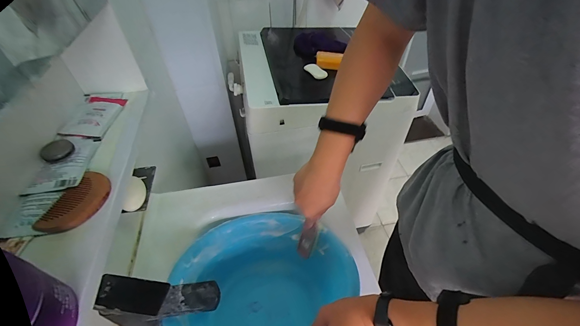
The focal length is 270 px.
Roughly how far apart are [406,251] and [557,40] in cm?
46.5

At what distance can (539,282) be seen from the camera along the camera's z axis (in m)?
0.29

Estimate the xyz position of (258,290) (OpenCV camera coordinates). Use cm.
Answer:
(-6.9, 28.1, 59.2)

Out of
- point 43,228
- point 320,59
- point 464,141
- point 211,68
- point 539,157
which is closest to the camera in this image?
point 539,157

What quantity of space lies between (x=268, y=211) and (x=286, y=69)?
2.966 ft

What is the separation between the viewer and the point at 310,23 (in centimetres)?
125.6

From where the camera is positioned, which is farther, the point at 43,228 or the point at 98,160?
the point at 98,160

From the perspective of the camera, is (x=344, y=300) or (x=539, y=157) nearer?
(x=539, y=157)

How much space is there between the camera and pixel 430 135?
200.7 cm

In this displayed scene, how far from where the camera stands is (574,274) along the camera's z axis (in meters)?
0.27

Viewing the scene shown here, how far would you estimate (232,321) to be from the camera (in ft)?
1.73

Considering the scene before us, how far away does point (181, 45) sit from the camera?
1.05m

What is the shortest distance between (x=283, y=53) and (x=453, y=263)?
1.15 metres

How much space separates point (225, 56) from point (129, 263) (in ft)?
3.52

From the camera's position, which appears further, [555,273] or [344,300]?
[344,300]

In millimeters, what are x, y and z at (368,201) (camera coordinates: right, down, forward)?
(344, 166, 1168)

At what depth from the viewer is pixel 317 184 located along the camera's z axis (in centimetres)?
47.1

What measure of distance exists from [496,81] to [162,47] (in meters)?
1.07

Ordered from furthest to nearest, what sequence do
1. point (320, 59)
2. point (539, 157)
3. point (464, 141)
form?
point (320, 59) → point (464, 141) → point (539, 157)

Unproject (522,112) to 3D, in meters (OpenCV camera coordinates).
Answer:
(0.189, -0.041, 0.218)

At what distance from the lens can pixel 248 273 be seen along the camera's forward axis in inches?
24.16

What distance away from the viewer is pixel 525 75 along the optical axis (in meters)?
0.20

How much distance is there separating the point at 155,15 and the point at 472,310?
100.9cm
